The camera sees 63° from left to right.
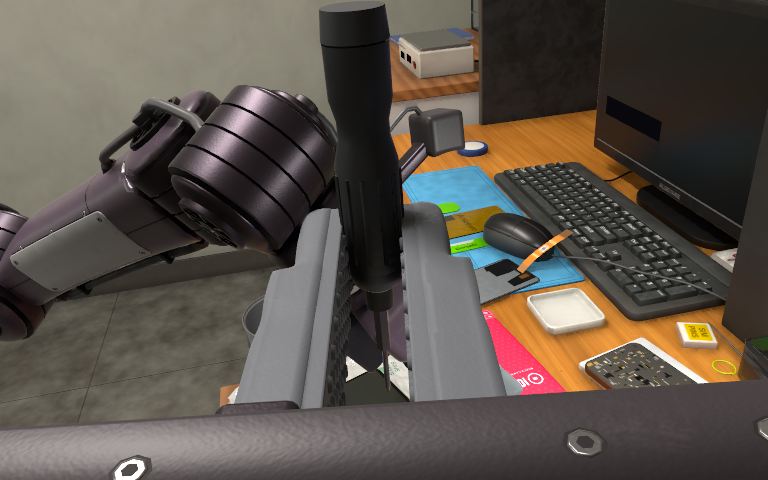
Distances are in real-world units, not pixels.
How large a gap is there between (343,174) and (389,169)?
1.0cm

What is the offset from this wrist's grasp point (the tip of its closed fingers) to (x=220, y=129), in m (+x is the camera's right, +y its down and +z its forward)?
(-0.074, -0.052, 0.132)

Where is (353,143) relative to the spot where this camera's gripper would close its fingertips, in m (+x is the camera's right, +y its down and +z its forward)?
(-0.004, -0.021, -0.026)

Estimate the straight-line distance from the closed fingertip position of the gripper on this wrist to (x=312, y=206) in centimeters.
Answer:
17.6

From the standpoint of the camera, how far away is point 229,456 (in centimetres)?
7.1

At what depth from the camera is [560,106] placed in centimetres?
138.1

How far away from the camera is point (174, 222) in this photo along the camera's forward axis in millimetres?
384

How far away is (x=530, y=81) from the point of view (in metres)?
1.341

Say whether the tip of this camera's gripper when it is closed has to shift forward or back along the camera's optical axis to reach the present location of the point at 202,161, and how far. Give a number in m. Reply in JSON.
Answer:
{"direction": "forward", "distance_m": 0.125}

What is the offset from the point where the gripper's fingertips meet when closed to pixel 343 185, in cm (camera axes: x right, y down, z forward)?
(-0.7, -1.2, -2.0)

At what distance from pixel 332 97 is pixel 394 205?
0.028 m

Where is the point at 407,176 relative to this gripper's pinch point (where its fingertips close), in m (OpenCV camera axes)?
(0.015, -0.036, 0.191)

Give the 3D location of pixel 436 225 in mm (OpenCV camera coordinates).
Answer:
(12, -3, 146)

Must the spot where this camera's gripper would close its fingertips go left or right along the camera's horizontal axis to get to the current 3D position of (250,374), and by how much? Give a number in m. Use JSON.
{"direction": "left", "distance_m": 0.020}

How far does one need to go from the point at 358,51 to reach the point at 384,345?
0.079 metres

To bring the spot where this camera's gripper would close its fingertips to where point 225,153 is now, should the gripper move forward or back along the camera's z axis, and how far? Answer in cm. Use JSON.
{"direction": "forward", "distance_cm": 12.5}

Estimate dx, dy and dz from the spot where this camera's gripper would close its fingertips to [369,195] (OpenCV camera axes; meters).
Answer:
(-0.001, -0.010, -0.022)

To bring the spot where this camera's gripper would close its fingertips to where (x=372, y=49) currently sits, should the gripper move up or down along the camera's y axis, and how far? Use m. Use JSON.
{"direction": "up", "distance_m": 0.039}

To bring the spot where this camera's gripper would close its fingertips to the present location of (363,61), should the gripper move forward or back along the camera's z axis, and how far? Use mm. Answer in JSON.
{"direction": "back", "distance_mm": 36}

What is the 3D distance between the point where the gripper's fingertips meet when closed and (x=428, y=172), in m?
0.992
